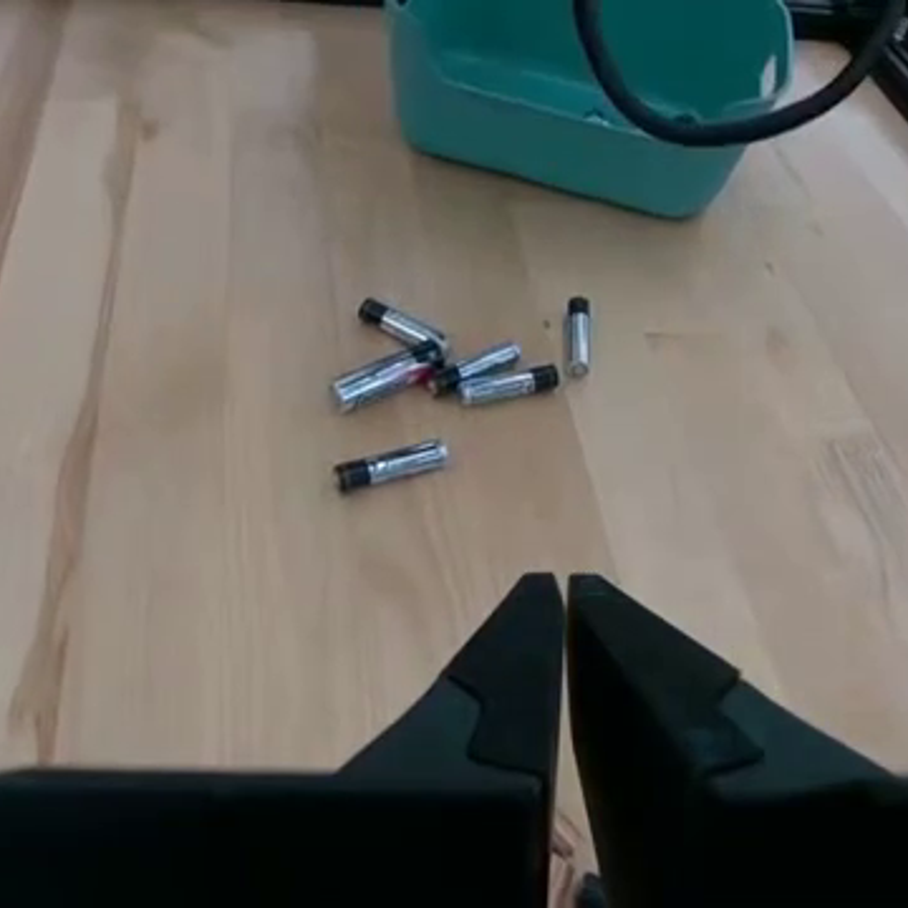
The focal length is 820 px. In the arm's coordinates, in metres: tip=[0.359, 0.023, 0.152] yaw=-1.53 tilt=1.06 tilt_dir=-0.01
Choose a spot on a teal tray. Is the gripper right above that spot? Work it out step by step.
Teal tray: at (508, 112)
Where the gripper would land: (471, 883)
Gap right in the picture ≈ 0.009 m
Gap up in the picture ≈ 0.332 m
Picture right, in the arm's axes = (cos(yaw), sin(yaw)) = (cos(-1.53), sin(-1.53)) = (0.041, -0.999)
Picture up, in the arm's axes = (-sin(yaw), cos(yaw)) = (0.999, 0.041)
Move = gap right · picture right + gap up · picture up = 0.009 · (0.041, -0.999) + 0.332 · (0.999, 0.041) = (0.332, 0.005) m
Target = tip + move = (0.359, 0.023) + (0.332, 0.005) = (0.691, 0.028) m
Distance to move = √(0.332² + 0.005²) = 0.332 m
Lined up (within 0.02 m)? 0.332 ≥ 0.02, so no
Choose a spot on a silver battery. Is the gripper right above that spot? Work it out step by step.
Silver battery: at (578, 319)
Where the gripper would land: (471, 883)
Gap right in the picture ≈ 0.045 m
Gap up in the picture ≈ 0.232 m
Picture right, in the arm's axes = (cos(yaw), sin(yaw)) = (cos(-1.53), sin(-1.53)) = (0.041, -0.999)
Picture up, in the arm's axes = (-sin(yaw), cos(yaw)) = (0.999, 0.041)
Move = gap right · picture right + gap up · picture up = 0.045 · (0.041, -0.999) + 0.232 · (0.999, 0.041) = (0.234, -0.035) m
Target = tip + move = (0.359, 0.023) + (0.234, -0.035) = (0.593, -0.012) m
Distance to move = √(0.234² + (-0.035)²) = 0.237 m
Lined up (within 0.02 m)? 0.237 ≥ 0.02, so no
